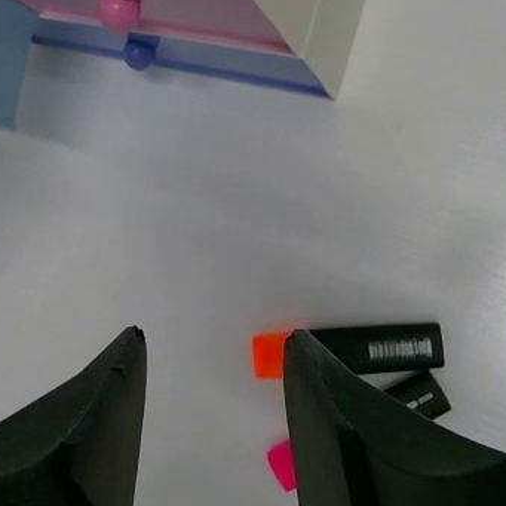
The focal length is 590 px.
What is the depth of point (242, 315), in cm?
35.8
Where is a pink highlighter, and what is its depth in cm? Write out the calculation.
Position in the image: (278, 463)
Endpoints: (277, 443), (287, 492)
Apparent size = sqrt((287 - 277)^2 + (492 - 443)^2) = 50 px
True size: about 2.8 cm
Depth = focal length * true size / apparent size = 590 * 2.8 / 50 = 33.0 cm
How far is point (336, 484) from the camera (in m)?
0.09
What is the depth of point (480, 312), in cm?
30.8
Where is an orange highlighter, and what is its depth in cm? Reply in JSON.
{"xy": [349, 346], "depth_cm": 32.0}
